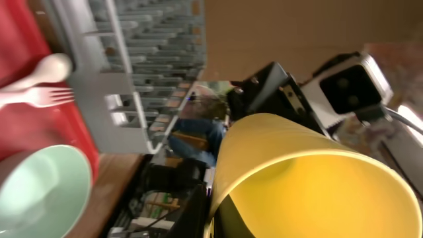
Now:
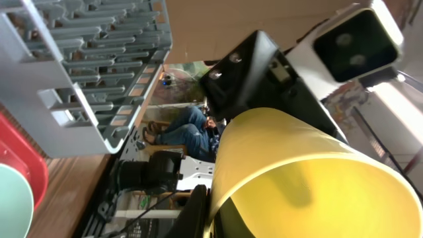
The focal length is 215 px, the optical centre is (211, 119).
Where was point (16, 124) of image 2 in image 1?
[84, 121]
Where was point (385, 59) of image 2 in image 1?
moved
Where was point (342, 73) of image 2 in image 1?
moved
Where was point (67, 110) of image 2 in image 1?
[123, 113]
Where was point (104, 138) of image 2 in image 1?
[147, 140]
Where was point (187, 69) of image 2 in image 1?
[212, 87]
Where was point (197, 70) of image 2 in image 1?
[221, 88]
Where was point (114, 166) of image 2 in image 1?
[145, 168]
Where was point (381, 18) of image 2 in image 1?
moved
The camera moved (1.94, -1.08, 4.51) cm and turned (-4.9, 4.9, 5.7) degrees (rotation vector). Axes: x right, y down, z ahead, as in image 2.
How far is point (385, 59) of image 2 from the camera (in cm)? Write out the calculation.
Same point in image 1: it moved, so can't triangulate
Estimated depth ≈ 14.1 cm
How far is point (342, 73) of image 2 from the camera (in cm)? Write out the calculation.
Same point in image 1: it moved, so can't triangulate
Estimated depth ≈ 15.9 cm
